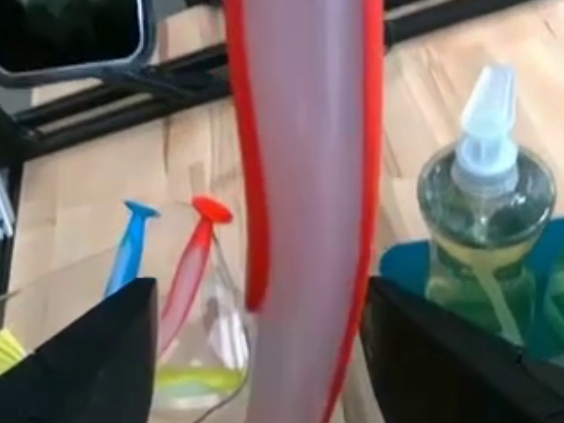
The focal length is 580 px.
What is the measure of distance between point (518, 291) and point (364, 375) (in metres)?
0.153

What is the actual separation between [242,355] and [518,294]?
230 mm

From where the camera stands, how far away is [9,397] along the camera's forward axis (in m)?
0.060

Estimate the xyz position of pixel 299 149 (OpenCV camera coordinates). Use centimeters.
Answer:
(0.2, -0.8, 7.4)

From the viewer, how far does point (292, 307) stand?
8.4cm

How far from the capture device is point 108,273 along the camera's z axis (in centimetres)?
56.4

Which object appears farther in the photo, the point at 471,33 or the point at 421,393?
the point at 471,33

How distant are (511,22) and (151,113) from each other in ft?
1.306

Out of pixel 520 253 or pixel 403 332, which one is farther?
pixel 520 253

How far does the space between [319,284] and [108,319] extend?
3.1 centimetres

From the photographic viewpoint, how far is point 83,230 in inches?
23.72

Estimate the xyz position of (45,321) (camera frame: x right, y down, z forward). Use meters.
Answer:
(-0.233, 0.109, 0.548)

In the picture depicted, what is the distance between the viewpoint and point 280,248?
0.266 feet

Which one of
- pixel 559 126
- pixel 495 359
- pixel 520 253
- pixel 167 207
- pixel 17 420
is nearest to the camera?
pixel 17 420

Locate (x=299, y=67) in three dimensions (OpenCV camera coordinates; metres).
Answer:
(0.002, -0.018, 0.071)

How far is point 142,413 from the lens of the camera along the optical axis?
0.292 ft

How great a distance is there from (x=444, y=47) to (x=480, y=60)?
1.59 inches

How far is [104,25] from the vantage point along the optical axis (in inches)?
5.89

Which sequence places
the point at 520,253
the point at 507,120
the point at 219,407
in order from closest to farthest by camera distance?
the point at 507,120, the point at 520,253, the point at 219,407

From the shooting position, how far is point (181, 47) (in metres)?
0.727

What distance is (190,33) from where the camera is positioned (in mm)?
739

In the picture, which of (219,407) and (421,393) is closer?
(421,393)

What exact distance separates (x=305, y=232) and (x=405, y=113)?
530 millimetres
